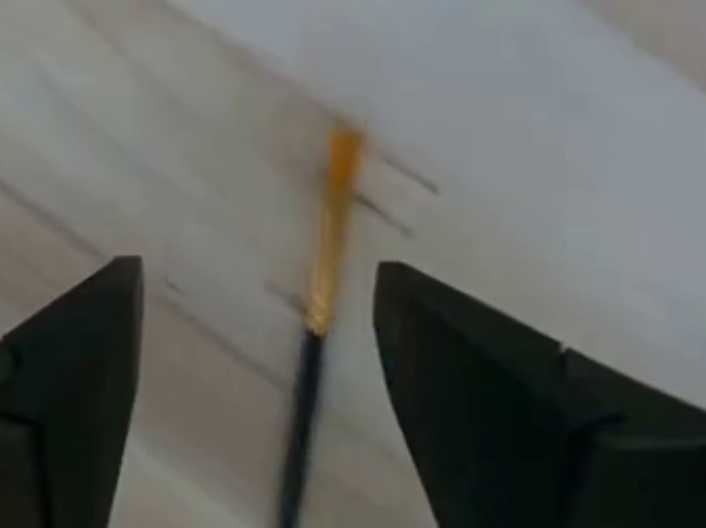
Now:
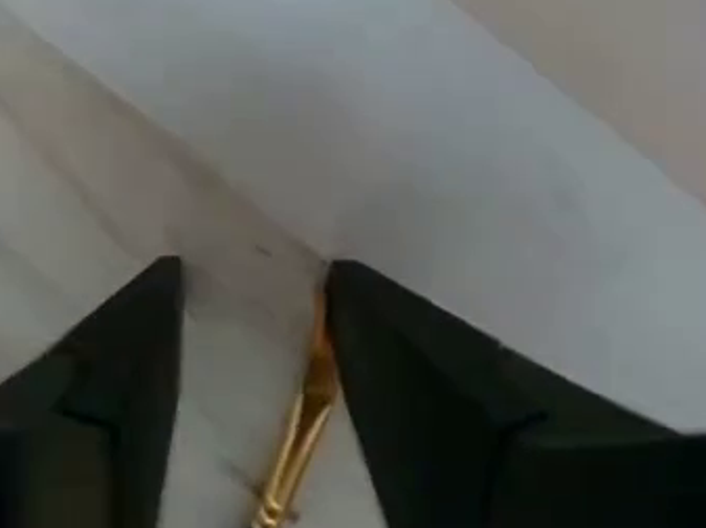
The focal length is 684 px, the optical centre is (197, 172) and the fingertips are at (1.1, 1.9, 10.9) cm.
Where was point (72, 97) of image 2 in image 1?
[141, 10]
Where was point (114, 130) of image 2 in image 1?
[178, 37]
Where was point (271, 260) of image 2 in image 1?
[307, 129]
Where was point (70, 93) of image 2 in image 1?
[139, 7]
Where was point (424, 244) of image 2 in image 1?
[439, 113]
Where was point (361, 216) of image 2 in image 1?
[385, 84]
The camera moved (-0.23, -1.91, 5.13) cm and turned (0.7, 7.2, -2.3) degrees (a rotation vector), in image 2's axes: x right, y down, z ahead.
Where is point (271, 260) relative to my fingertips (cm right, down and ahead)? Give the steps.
In image 1: (307, 129)
Lens distortion: small
Without the rotation = (307, 129) rotated by (-0.7, -7.2, 2.3) degrees = (222, 141)
Shift in y = 141 - 260 = -119 px
Pixels from centre = 141 - 172 = -31 px
Depth = (focal length * move down - pixels from centre * move ahead) / shift = (684 * (-1.91) - (-31) * 5.13) / (-119) = (-1306.44 - (-159.03)) / (-119) = -1147.41 / (-119) = 9.6 cm
Right of the camera = (x - centre x) * depth / focal length = (271 - 197) * 9.6 / 684 = 1.0 cm
Down from the camera = (y - centre y) * depth / focal length = (260 - 172) * 9.6 / 684 = 1.2 cm
Offset = (right, down, depth) - fingertips = (1.0, 1.2, 9.6) - (1.1, 1.9, 10.9) = (-0.1, -0.7, -1.3) cm
Between the fingers? maybe
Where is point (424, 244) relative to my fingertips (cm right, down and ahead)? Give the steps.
In image 1: (439, 113)
Lens distortion: small
Without the rotation = (439, 113) rotated by (-0.7, -7.2, 2.3) degrees = (348, 131)
Shift in y = 131 - 244 = -113 px
Pixels from centre = 131 - 172 = -41 px
Depth = (focal length * move down - pixels from centre * move ahead) / shift = (684 * (-1.91) - (-41) * 5.13) / (-113) = (-1306.44 - (-210.33)) / (-113) = -1096.11 / (-113) = 9.7 cm
Right of the camera = (x - centre x) * depth / focal length = (424 - 197) * 9.7 / 684 = 3.2 cm
Down from the camera = (y - centre y) * depth / focal length = (244 - 172) * 9.7 / 684 = 1.0 cm
Offset = (right, down, depth) - fingertips = (3.2, 1.0, 9.7) - (1.1, 1.9, 10.9) = (2.1, -0.9, -1.2) cm
Between the fingers? maybe
